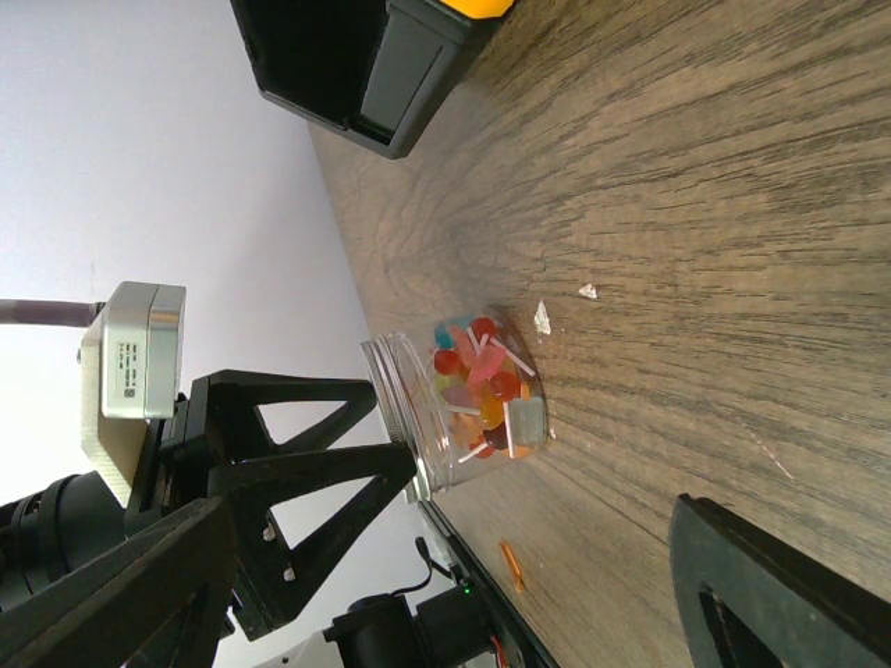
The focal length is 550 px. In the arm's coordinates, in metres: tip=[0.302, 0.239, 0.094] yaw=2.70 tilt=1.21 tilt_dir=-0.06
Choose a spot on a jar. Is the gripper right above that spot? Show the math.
Jar: at (455, 382)
Going straight down, the gripper lands at: (808, 390)
Offset right in the image ≈ -0.107 m
Offset up in the image ≈ -0.101 m
Image right, in the arm's axes = (cos(yaw), sin(yaw)) = (cos(2.70), sin(2.70)) = (-0.904, 0.427)
Image up, in the arm's axes = (-sin(yaw), cos(yaw)) = (-0.427, -0.904)
Move = offset right × image right + offset up × image up = -0.107 × (-0.904, 0.427) + (-0.101) × (-0.427, -0.904) = (0.140, 0.046) m
Target = tip + move = (0.302, 0.239) + (0.140, 0.046) = (0.442, 0.285) m
Length of the move = √(0.140² + 0.046²) = 0.147 m
Lined up (within 0.02 m)? 0.147 ≥ 0.02, so no
